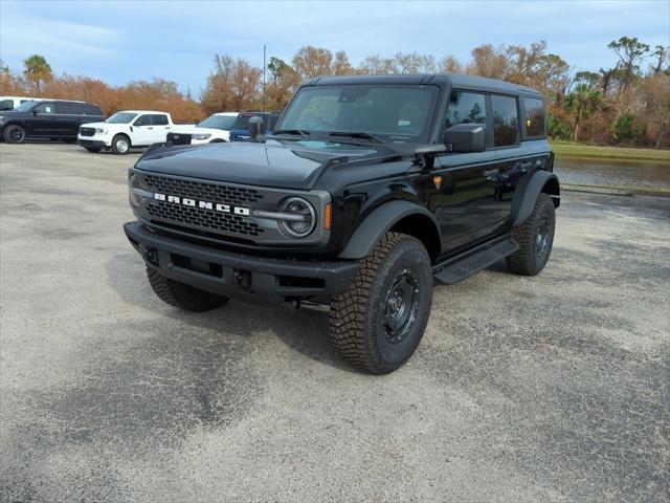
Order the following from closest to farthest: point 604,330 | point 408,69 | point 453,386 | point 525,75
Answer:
point 453,386
point 604,330
point 408,69
point 525,75

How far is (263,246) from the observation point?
3.06m

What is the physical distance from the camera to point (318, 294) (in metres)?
2.98

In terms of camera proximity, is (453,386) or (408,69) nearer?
(453,386)

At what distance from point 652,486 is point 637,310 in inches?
108

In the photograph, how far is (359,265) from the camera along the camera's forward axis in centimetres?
307

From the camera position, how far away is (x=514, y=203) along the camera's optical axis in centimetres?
525

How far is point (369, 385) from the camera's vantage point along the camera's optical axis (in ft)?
11.1

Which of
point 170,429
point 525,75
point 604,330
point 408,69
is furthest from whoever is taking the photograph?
point 525,75

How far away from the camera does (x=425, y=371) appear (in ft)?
11.8

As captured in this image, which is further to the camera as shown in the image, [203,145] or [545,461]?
[203,145]

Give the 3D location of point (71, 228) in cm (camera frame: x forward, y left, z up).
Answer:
(736, 351, 30)

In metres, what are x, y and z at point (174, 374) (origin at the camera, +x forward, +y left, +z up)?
(3.45, 1.01, -0.77)

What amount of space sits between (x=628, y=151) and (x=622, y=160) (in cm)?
1336

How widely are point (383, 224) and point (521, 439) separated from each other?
4.43ft

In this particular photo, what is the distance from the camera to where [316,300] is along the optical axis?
3.21 m

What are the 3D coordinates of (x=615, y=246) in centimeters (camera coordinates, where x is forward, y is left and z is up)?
(755, -383, 6)

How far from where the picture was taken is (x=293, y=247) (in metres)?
2.99

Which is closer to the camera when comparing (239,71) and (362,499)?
(362,499)

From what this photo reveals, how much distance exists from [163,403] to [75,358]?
0.92 metres

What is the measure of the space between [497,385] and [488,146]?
7.17 feet

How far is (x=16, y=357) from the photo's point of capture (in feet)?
11.9

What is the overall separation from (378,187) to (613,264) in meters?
4.56
